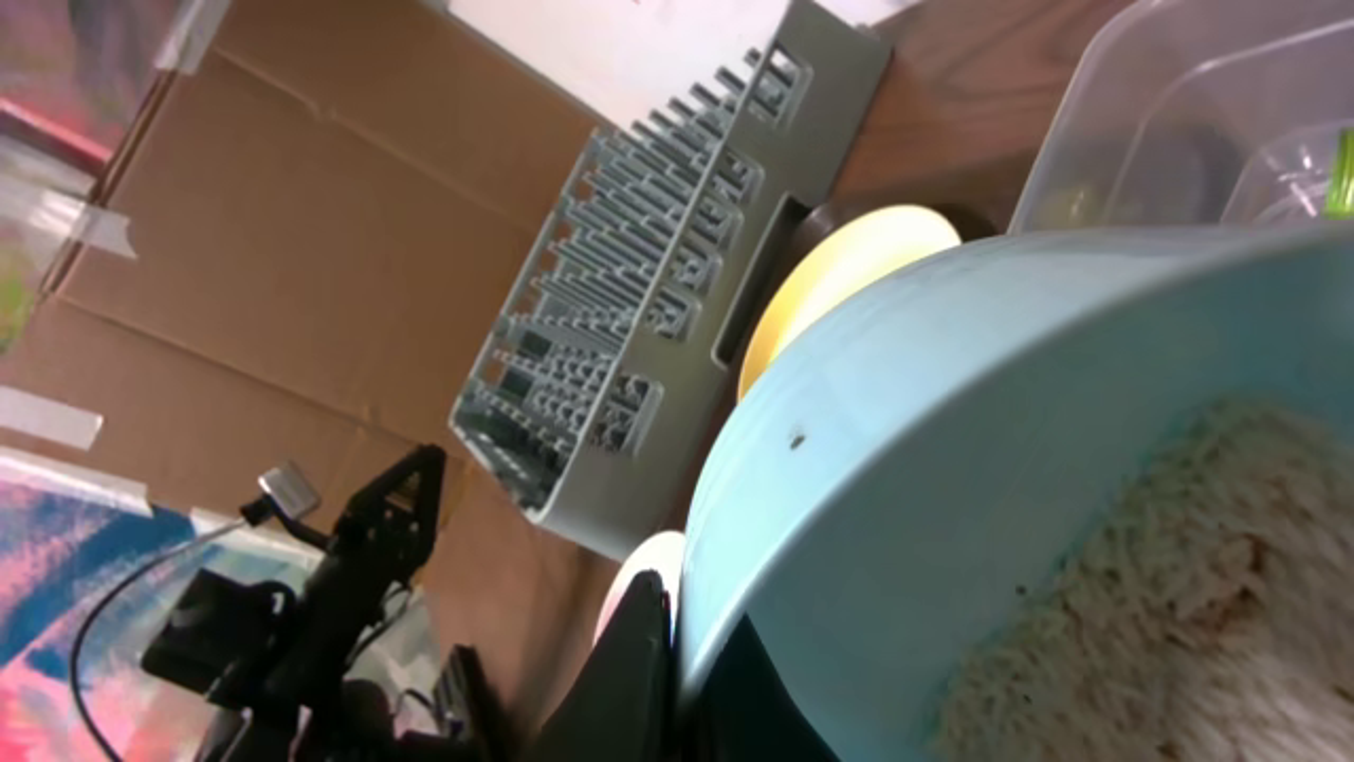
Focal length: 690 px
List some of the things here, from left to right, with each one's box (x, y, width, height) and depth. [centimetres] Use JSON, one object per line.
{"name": "cardboard box", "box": [0, 0, 592, 527], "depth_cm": 97.8}
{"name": "gray plastic rack", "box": [451, 0, 440, 559], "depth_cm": 75.3}
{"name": "yellow bowl", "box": [738, 205, 222, 195], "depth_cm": 45.0}
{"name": "clear plastic container", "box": [1011, 0, 343, 233], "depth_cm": 24.5}

